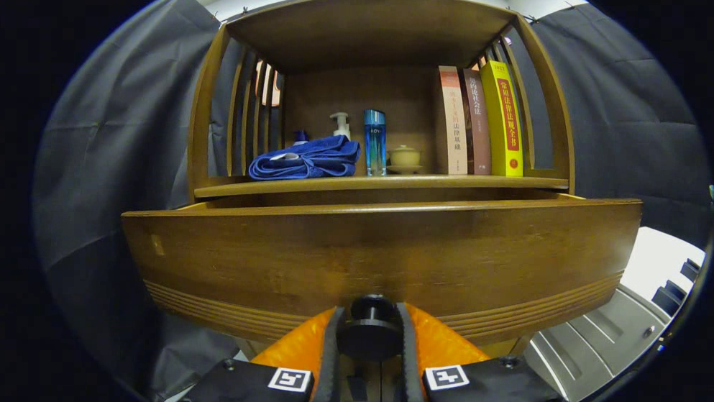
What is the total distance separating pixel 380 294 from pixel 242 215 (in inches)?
4.44

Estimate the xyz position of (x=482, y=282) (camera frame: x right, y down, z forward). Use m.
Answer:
(0.090, 0.066, 0.142)

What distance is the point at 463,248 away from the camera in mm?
140

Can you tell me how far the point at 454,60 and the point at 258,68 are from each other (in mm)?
525

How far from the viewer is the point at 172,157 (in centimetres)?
66.3

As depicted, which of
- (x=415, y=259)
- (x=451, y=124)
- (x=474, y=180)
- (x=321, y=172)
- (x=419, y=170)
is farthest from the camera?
(x=419, y=170)

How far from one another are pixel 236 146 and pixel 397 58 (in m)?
0.498

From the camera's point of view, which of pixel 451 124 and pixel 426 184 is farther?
pixel 451 124

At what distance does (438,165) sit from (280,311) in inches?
20.51

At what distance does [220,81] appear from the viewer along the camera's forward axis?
2.371 ft

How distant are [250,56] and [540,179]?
0.629 metres

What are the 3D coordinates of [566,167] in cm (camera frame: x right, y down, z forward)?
(29.6, -6.3, 23.2)

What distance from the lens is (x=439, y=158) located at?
538mm

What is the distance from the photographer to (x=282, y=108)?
61.6 cm

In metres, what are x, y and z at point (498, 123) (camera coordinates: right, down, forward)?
(0.268, -0.177, 0.370)

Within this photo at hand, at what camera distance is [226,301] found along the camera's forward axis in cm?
16.1

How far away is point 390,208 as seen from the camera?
5.57 inches

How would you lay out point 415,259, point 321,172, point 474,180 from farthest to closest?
point 321,172 → point 474,180 → point 415,259

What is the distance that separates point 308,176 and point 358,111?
346 mm

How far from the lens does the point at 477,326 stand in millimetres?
144

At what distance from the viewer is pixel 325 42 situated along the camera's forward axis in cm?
44.9

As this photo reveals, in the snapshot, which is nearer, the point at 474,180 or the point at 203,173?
the point at 474,180
